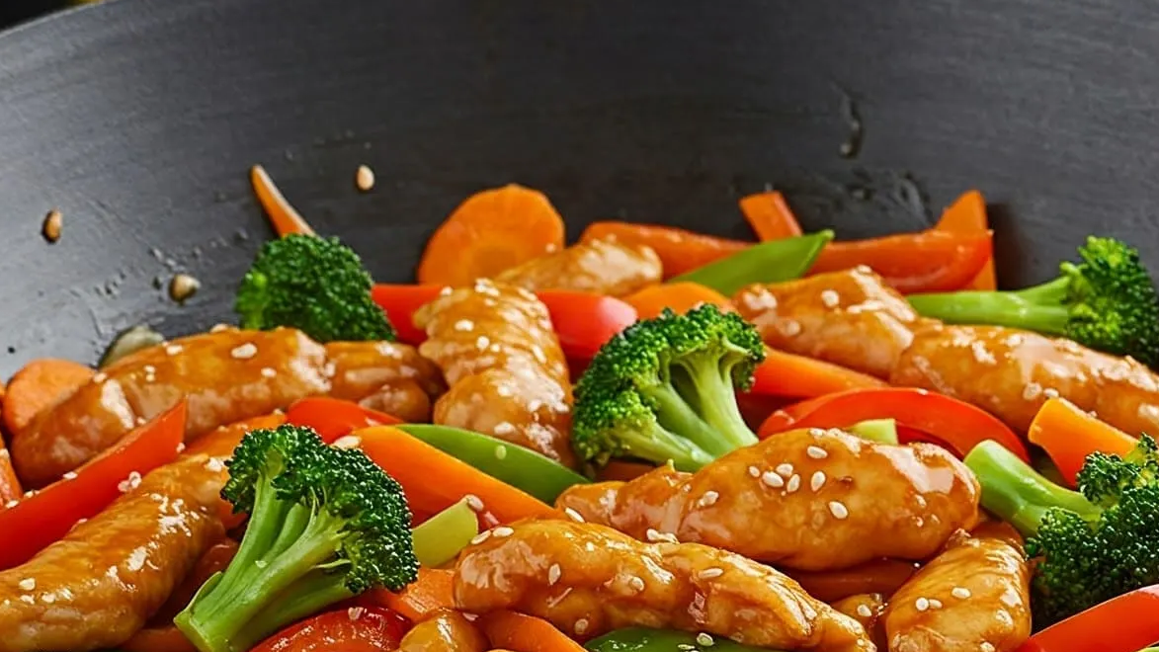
- Camera-to-glazed chicken piece seen at column 217, row 390 range? Answer in a sentence.
- Measured from the camera, the glazed chicken piece seen at column 217, row 390 is 76.9 centimeters away.
- What is the longest measurement of the glazed chicken piece seen at column 217, row 390? Answer in a sentence.
- The real-world length of the glazed chicken piece seen at column 217, row 390 comes to approximately 8.0 centimeters.
